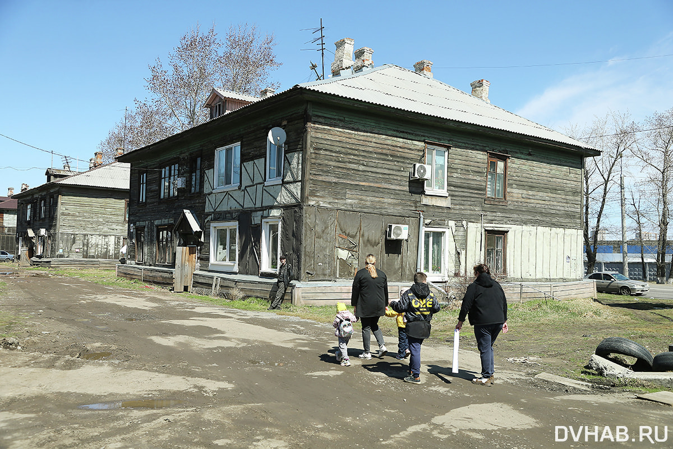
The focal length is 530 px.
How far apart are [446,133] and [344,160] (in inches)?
194

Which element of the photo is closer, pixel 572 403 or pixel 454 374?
pixel 572 403

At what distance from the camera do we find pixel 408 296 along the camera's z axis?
8.04 meters

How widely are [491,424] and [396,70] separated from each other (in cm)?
2093

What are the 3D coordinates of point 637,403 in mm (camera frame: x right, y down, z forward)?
(3806, 2267, 6727)

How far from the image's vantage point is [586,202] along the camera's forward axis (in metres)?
45.0

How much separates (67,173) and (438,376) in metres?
47.3

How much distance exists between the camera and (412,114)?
19266 mm

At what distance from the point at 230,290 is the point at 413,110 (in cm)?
916

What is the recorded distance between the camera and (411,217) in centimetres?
1969

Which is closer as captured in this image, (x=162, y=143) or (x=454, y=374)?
(x=454, y=374)

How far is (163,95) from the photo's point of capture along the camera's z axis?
39.7m

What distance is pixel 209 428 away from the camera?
5309 mm

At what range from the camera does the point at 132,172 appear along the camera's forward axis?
30953 millimetres

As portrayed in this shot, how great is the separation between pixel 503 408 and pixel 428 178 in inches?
552

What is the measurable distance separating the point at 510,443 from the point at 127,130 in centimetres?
5256

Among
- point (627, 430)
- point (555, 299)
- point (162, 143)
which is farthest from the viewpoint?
point (162, 143)

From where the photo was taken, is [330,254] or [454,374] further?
[330,254]

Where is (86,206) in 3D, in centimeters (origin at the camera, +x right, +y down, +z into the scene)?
(-2000, -146, 4256)

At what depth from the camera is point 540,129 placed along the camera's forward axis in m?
25.0

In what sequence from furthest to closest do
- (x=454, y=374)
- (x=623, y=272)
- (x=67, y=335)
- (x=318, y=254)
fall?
(x=623, y=272) > (x=318, y=254) > (x=67, y=335) > (x=454, y=374)

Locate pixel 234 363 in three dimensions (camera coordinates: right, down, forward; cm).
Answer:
(-161, 220, 838)

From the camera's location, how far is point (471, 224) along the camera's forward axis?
21250mm
